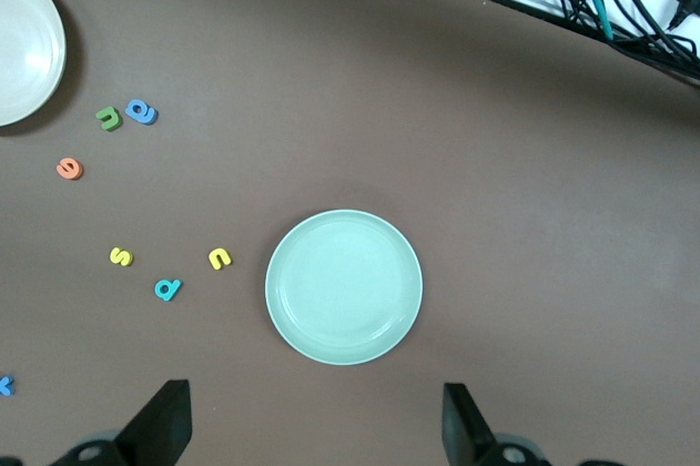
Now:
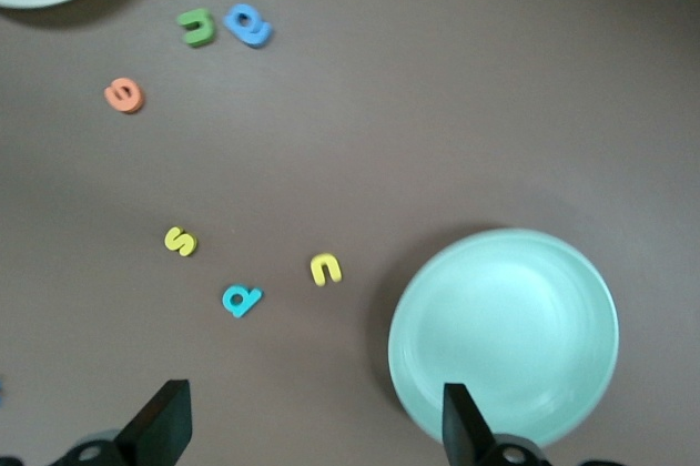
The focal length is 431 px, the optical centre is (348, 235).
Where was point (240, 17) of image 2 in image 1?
[135, 107]
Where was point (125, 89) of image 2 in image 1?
[70, 164]
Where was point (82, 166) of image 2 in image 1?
[49, 219]
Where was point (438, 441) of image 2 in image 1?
[321, 365]
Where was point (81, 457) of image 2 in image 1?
on the gripper
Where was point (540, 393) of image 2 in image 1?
[383, 318]
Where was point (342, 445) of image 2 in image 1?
[255, 380]
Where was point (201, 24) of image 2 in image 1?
[111, 116]
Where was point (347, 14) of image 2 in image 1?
[203, 93]
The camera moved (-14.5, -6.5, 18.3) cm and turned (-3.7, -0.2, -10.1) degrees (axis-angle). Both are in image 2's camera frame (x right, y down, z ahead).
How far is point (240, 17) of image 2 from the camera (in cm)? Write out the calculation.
Match in image 1: (135, 107)
Lens distortion: small
Without the rotation = (135, 107) rotated by (3.7, 0.2, 10.1) degrees = (160, 40)
Shift in x = 160 - 240 = -80 px
Pixels from centre = 160 - 348 = -188 px
Depth = (focal length * move right - pixels from centre * move ahead) / shift = (431 * (-14.5) - (-188) * 18.3) / (-80) = (-6249.5 - (-3440.4)) / (-80) = -2809.1 / (-80) = 35.1 cm
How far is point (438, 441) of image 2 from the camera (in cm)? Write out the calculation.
Match in image 1: (321, 365)
Lens distortion: small
Without the rotation = (321, 365) rotated by (3.7, 0.2, 10.1) degrees = (303, 329)
Shift in x = 303 - 438 = -135 px
Pixels from centre = 303 - 348 = -45 px
Depth = (focal length * move right - pixels from centre * move ahead) / shift = (431 * (-14.5) - (-45) * 18.3) / (-135) = (-6249.5 - (-823.5)) / (-135) = -5426 / (-135) = 40.2 cm
